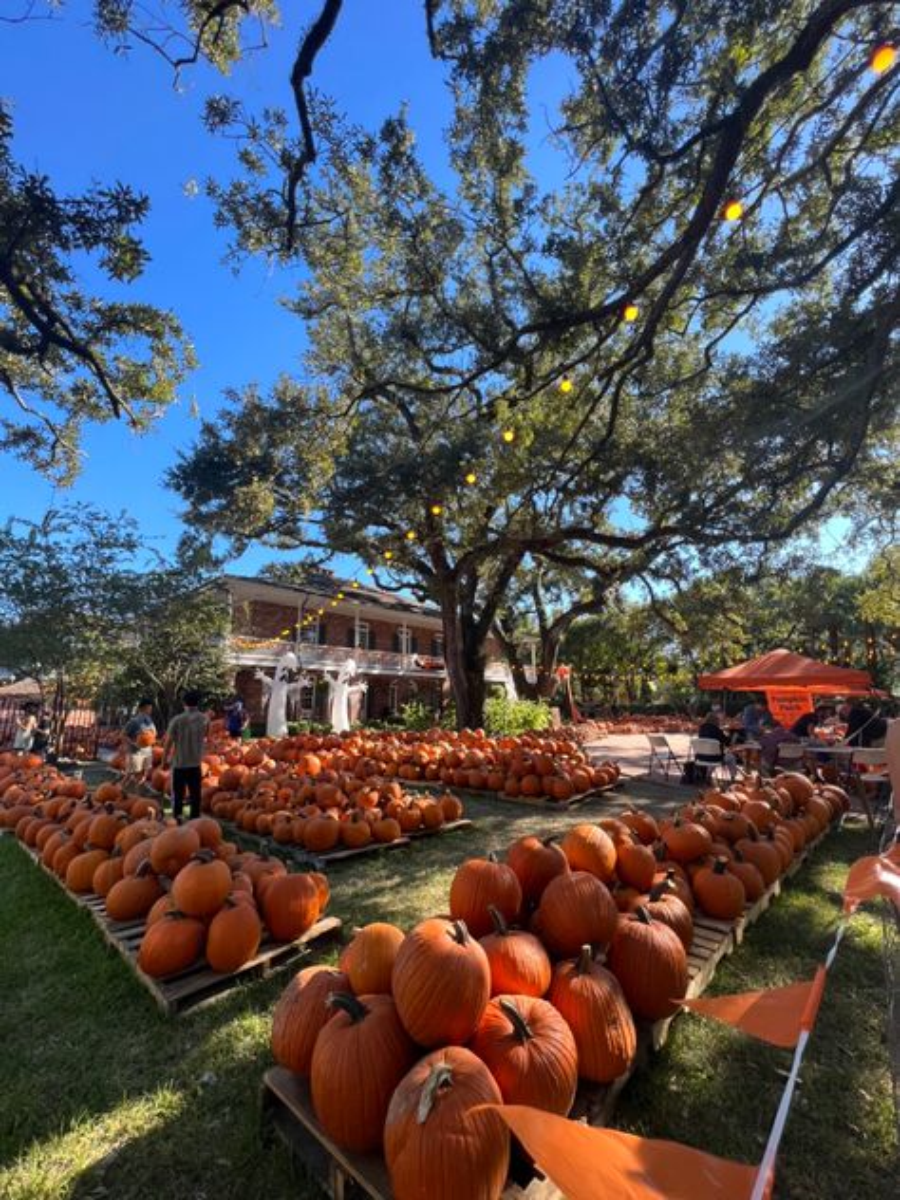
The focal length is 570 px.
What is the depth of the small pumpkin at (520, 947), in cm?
238.1
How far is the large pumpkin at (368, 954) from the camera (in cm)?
240.6
